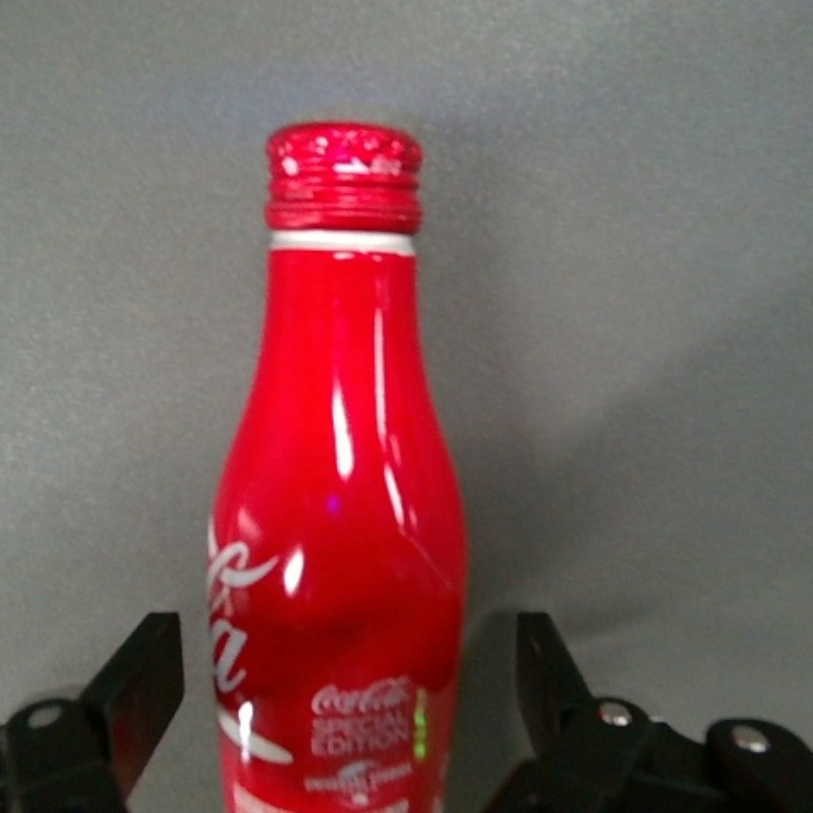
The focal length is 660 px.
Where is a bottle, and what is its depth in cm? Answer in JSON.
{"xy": [337, 524], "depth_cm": 10.6}
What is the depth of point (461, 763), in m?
0.168
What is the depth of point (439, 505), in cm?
11.6
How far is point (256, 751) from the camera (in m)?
0.114
